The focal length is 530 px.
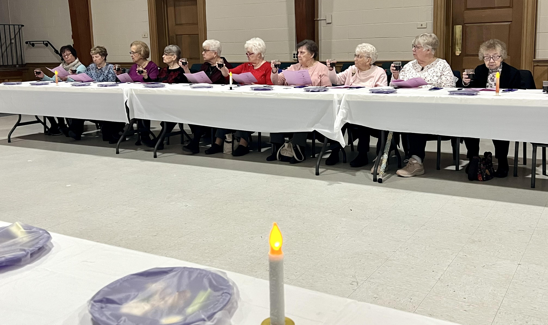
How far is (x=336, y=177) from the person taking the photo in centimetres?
378

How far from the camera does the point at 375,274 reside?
7.07 feet

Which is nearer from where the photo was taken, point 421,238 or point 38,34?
point 421,238

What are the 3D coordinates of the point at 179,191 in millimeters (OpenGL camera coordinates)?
(-622, -189, -3498)

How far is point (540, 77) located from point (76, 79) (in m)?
4.88

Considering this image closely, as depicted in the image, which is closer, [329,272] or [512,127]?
[329,272]

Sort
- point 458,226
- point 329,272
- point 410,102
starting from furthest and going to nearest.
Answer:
point 410,102 > point 458,226 > point 329,272

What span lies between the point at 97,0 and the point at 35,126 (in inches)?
114

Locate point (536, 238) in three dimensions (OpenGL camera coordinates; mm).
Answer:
(1248, -359, -2518)

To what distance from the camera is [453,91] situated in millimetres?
3355

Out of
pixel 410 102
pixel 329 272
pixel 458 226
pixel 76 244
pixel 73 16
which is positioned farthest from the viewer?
pixel 73 16

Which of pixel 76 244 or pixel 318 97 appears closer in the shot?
pixel 76 244

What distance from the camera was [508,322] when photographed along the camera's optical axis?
1.74m

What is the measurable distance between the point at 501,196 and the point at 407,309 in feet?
5.49

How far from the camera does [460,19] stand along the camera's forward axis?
6133 mm

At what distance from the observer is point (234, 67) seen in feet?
23.0

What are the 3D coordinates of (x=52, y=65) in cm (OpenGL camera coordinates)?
(-385, 169, -923)

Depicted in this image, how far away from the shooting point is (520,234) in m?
2.58

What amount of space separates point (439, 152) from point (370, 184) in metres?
0.68

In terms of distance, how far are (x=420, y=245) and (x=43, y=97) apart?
3.93 metres

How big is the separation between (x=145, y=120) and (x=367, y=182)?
2.72 m

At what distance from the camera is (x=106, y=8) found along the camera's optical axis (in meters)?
8.50

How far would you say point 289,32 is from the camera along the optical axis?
276 inches
